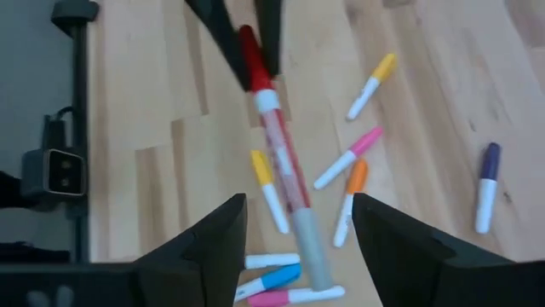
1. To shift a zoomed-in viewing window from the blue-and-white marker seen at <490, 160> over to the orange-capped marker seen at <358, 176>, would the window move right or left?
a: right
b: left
b
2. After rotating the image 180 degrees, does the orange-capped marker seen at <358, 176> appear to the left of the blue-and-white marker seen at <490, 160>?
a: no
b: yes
a
